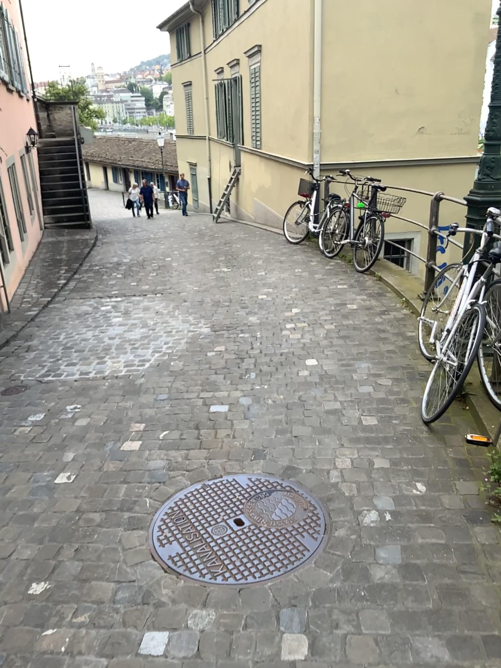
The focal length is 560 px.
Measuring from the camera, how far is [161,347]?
175 inches

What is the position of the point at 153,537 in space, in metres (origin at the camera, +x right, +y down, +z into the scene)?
(-0.37, 0.82, 2.17)

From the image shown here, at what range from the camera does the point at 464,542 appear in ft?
6.66

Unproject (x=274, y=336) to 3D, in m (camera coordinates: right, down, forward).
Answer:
(0.20, 0.08, 4.48)

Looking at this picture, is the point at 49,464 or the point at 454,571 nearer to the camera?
the point at 454,571

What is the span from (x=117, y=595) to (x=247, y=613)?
45 cm

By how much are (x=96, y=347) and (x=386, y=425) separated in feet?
8.40

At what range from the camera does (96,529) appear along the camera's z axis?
7.31ft

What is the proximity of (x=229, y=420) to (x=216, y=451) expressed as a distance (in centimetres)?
35

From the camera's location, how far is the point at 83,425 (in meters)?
3.16

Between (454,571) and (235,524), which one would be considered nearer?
(454,571)

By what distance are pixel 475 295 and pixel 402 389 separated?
2.45 ft

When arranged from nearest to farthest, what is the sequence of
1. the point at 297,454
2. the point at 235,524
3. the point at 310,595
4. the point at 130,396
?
the point at 310,595 → the point at 235,524 → the point at 297,454 → the point at 130,396

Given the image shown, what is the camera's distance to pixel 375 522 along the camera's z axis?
2.18 meters

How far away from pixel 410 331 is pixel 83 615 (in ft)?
10.7

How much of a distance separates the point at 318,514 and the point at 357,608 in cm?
51

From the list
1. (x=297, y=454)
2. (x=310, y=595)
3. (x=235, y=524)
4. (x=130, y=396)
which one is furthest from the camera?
(x=130, y=396)

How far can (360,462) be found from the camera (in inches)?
103

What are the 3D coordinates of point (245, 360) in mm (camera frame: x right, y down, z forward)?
(-30, 242, 4027)

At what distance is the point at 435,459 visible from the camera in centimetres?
259

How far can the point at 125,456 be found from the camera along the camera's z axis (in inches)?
110

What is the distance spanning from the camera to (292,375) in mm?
3691
